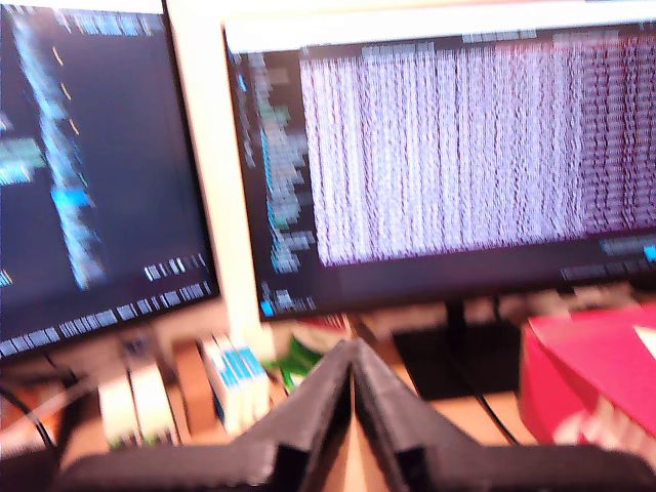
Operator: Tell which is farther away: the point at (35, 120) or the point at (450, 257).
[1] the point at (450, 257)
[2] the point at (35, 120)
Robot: [1] the point at (450, 257)
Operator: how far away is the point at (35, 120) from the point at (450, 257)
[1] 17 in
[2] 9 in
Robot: [1] 17 in
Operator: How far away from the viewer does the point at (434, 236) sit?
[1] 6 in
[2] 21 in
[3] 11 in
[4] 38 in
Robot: [2] 21 in
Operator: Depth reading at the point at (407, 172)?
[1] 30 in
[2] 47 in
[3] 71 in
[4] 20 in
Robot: [4] 20 in
